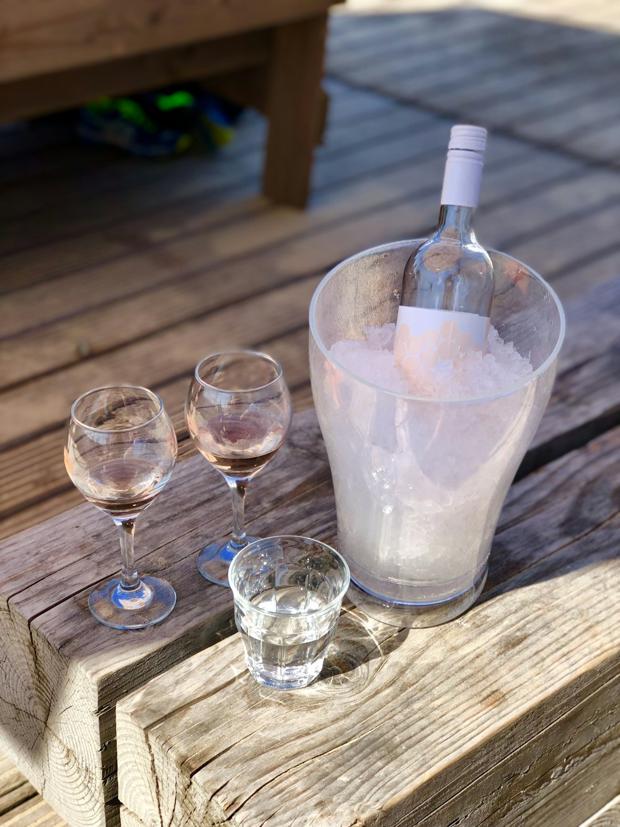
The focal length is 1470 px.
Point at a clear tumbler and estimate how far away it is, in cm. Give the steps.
Position in the image: (287, 607)
Edge pixels: (283, 688), (291, 536)
Apparent span = sqrt((291 - 283)^2 + (688 - 536)^2) = 152 px
Real span ≈ 10.8 cm
Depth = focal length * real span / apparent span = 1470 * 10.8 / 152 = 104.4 cm
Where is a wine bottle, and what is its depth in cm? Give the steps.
Position in the image: (449, 271)
Edge pixels: (429, 378), (473, 127)
Apparent span = sqrt((473 - 429)^2 + (378 - 127)^2) = 255 px
Real span ≈ 18.3 cm
Depth = focal length * real span / apparent span = 1470 * 18.3 / 255 = 105.5 cm
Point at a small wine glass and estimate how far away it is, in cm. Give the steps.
Position in the image: (123, 489)
Edge pixels: (116, 388), (134, 628)
Apparent span = sqrt((134 - 116)^2 + (628 - 388)^2) = 241 px
Real span ≈ 17.1 cm
Depth = focal length * real span / apparent span = 1470 * 17.1 / 241 = 104.3 cm
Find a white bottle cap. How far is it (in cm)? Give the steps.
Position in the image: (464, 165)
Edge pixels: (458, 206), (470, 126)
Apparent span = sqrt((470 - 458)^2 + (206 - 126)^2) = 81 px
Real span ≈ 5.6 cm
Depth = focal length * real span / apparent span = 1470 * 5.6 / 81 = 101.6 cm
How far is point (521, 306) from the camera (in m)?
1.093
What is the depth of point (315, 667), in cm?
103.1
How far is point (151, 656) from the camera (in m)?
1.051
